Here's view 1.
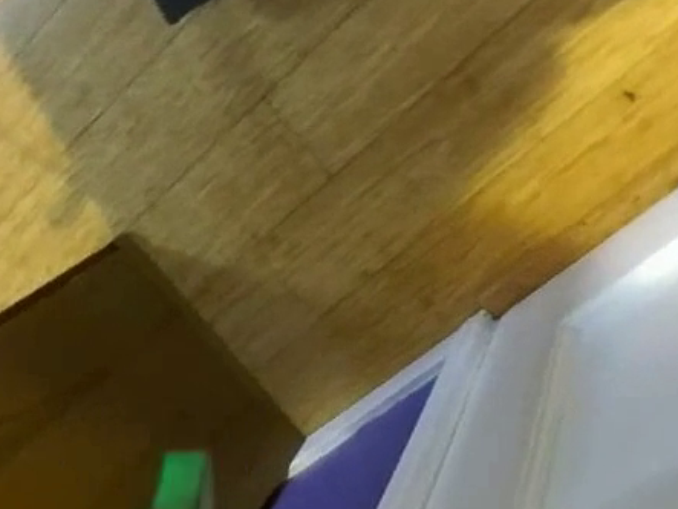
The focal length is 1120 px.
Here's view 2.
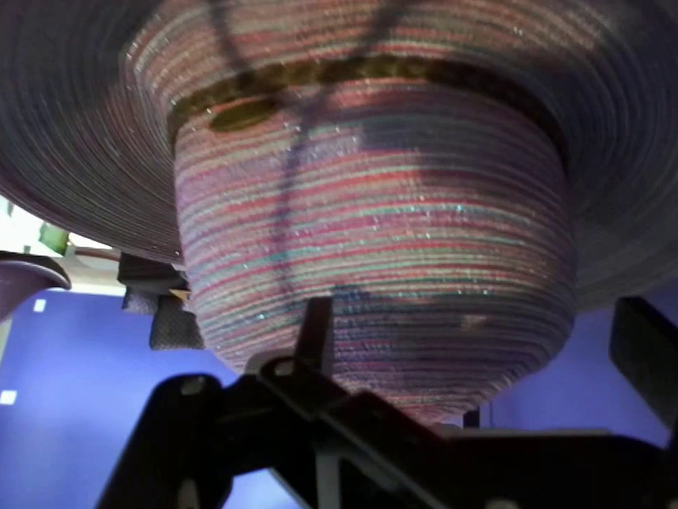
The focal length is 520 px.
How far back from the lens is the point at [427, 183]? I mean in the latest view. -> 0.17 m.
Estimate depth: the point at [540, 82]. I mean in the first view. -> 1.49 m.
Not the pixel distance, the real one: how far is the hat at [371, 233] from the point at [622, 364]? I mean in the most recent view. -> 0.09 m.
